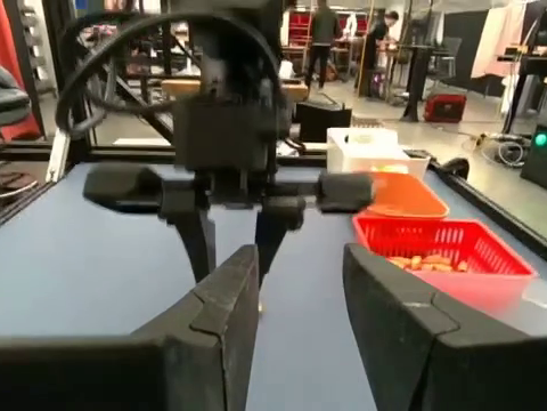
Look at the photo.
- So how far away from us is point (341,373) in this picture? Round it.
- 30 centimetres
- What's the z-distance of point (481,292) from the camera? Round it.
- 32 centimetres
- Please give distance of point (328,167) from point (46,147). Round it.
- 62 centimetres
